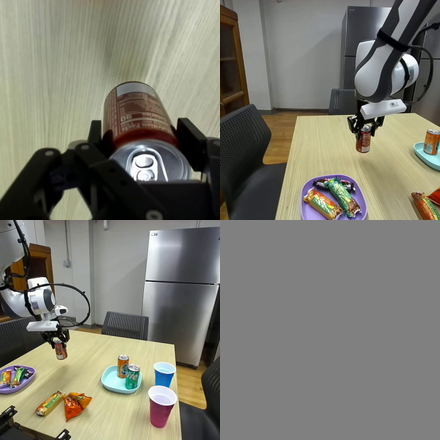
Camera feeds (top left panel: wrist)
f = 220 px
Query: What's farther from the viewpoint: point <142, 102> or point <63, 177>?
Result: point <142, 102>
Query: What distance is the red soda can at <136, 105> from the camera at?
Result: about 16.7cm
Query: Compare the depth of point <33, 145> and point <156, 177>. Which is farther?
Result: point <33, 145>
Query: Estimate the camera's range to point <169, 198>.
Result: about 9.0cm
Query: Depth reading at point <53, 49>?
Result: about 26.8cm
